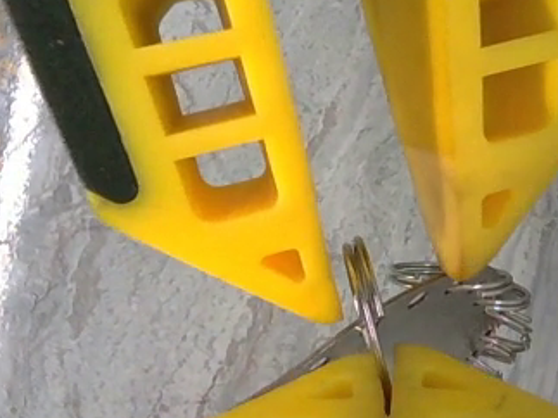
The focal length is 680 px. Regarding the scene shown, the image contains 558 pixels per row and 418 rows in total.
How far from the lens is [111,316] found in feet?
0.782

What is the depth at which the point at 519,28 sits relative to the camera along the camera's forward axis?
8.2 centimetres

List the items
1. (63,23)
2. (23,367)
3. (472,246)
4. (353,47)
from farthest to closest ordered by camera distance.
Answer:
(353,47)
(23,367)
(472,246)
(63,23)

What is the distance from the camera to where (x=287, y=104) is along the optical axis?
79 millimetres

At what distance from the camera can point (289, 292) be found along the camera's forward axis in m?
0.091

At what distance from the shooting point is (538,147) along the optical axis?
3.41 inches

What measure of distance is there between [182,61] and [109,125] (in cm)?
1.1

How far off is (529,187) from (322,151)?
0.538ft

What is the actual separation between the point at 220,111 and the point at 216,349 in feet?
0.546

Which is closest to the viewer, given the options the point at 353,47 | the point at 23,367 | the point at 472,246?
the point at 472,246

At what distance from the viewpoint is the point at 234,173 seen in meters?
0.251

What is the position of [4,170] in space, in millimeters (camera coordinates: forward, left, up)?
(245, 93, 14)

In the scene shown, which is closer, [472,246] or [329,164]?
[472,246]

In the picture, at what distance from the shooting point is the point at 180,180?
0.267 feet

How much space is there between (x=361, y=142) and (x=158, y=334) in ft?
0.320

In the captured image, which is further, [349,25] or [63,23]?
[349,25]

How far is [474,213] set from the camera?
9.0cm

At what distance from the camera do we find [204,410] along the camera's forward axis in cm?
23.5

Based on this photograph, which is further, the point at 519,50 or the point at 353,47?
the point at 353,47

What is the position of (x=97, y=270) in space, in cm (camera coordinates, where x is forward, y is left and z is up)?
(24.1, 6.0, -2.0)

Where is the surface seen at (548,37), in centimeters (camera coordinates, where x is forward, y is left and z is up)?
(7.9, -3.4, 2.1)

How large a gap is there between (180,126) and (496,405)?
47 mm

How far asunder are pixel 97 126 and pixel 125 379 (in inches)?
6.81
